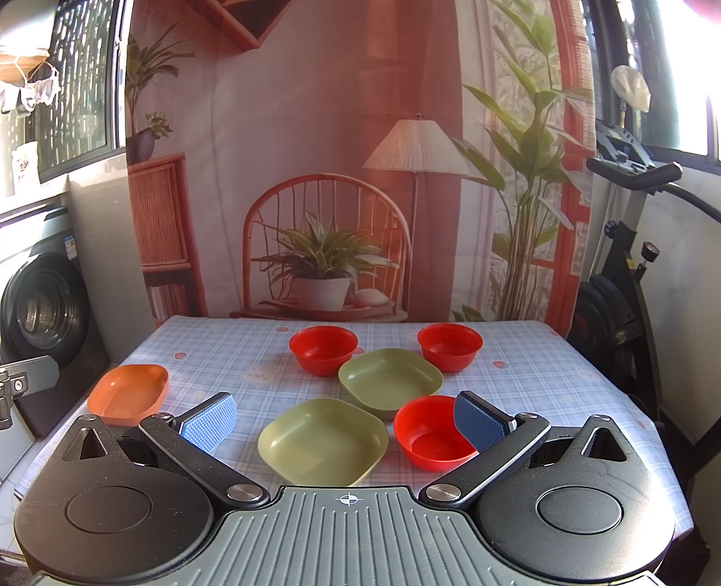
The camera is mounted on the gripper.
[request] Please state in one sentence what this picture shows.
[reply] The picture shows robotic gripper arms in front of a table set with colourful bowls and plates, with a printed backdrop of a room interior behind it.
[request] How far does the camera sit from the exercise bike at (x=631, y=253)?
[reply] The camera is 667 mm from the exercise bike at (x=631, y=253).
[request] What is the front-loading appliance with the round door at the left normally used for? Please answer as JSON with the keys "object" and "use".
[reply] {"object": "washing machine", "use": "washing clothes and other laundry"}
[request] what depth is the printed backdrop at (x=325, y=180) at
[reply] That's 714 mm.
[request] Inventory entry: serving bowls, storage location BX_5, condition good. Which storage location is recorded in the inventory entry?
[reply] BX_5
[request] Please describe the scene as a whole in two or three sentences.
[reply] A table covered with a light checked cloth holds several red bowls, two green dishes and an orange dish, with a dark gripper in the foreground. Behind the table hangs a printed backdrop depicting a chair, a lamp and plants. A front-loading washing machine stands on the left, and an exercise machine stands by a window on the right.
